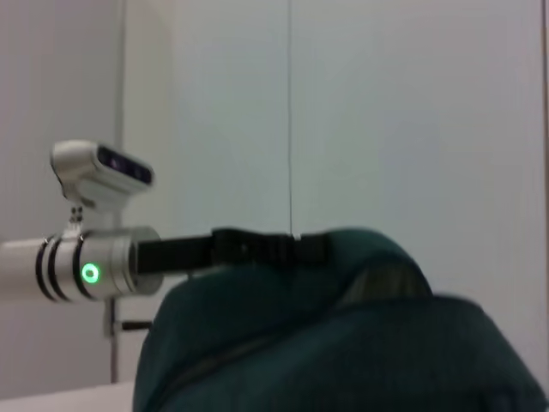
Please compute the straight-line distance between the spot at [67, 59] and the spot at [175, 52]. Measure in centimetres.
31.2 cm.
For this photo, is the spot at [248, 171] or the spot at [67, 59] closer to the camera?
The spot at [248, 171].
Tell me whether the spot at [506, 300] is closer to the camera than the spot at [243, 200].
Yes.
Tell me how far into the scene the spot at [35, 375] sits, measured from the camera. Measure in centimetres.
108.9 cm.
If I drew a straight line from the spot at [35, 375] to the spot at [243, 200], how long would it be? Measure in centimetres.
64.3 cm.
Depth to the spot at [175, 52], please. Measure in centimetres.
98.8 cm.
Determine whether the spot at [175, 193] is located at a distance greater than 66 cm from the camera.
Yes.
